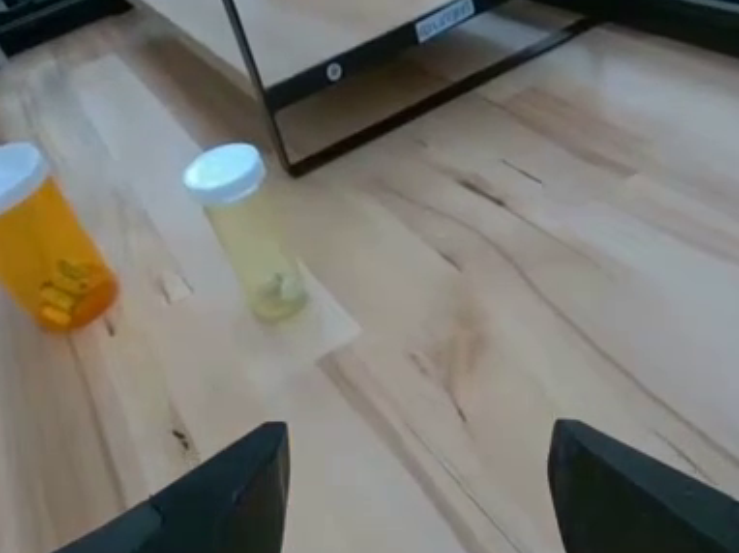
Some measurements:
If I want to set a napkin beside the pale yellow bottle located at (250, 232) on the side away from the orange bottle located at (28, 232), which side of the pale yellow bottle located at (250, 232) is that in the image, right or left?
Right
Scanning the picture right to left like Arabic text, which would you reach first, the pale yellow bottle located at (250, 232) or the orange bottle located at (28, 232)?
The pale yellow bottle
